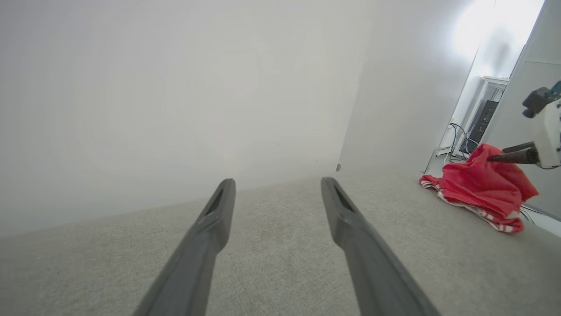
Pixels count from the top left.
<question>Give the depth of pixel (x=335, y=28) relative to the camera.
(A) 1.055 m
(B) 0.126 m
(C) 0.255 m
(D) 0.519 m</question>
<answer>D</answer>
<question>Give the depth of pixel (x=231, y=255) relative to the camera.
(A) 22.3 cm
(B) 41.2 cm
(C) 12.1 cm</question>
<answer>A</answer>
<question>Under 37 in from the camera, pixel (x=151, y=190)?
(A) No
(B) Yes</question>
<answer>B</answer>
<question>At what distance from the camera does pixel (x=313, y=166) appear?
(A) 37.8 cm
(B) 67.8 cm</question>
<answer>B</answer>
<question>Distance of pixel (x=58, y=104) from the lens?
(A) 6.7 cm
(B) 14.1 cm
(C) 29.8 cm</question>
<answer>C</answer>
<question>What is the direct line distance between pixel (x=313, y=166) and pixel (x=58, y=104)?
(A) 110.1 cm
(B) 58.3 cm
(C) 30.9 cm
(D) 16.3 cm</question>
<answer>B</answer>
